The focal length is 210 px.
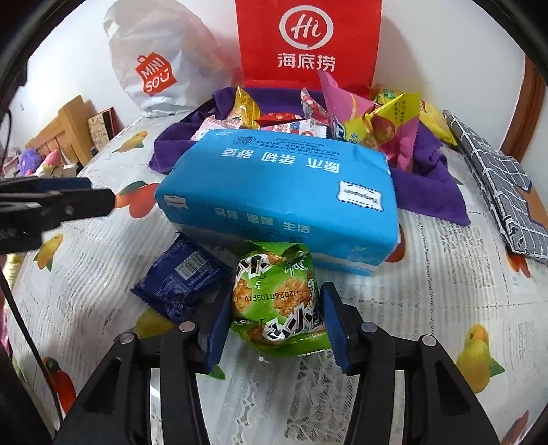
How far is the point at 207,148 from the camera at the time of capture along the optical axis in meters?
0.139

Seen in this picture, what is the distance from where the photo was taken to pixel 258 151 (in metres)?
0.133

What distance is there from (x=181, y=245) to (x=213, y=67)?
0.344m

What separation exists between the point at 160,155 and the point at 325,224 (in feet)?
0.682

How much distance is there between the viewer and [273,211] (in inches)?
4.33

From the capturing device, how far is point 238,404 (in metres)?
0.093

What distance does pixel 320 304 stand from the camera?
10.9 cm

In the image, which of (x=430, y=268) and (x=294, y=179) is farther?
(x=430, y=268)

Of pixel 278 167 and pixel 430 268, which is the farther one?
pixel 430 268

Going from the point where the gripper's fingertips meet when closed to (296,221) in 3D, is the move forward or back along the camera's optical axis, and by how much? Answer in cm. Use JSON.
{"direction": "back", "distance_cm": 2.1}

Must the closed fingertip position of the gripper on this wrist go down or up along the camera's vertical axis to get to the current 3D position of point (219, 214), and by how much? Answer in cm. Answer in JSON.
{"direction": "up", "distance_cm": 4.8}

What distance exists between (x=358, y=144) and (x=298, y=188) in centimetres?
8.1

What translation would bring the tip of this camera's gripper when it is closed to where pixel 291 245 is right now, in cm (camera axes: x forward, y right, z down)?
(-2.2, 0.6, -3.0)

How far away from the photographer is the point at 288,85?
29.8 centimetres

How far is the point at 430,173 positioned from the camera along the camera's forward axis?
18.3 cm

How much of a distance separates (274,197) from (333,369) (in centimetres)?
11.0

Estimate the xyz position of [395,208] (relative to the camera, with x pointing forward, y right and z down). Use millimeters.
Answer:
(108, 68, -14)

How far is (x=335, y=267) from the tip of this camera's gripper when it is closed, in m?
0.042

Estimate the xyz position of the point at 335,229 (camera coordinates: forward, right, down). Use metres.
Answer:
(0.105, 0.029, -0.002)

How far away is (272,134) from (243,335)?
0.137m

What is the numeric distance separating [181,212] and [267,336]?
0.095 meters

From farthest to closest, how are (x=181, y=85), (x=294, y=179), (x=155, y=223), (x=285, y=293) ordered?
1. (x=181, y=85)
2. (x=155, y=223)
3. (x=294, y=179)
4. (x=285, y=293)

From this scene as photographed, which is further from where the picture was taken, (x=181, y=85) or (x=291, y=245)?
(x=181, y=85)

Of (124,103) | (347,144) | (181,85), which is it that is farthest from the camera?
(124,103)

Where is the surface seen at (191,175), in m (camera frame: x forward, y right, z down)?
(0.125, -0.056, -0.037)

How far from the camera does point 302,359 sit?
113 mm

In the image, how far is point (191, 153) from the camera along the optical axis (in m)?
0.139
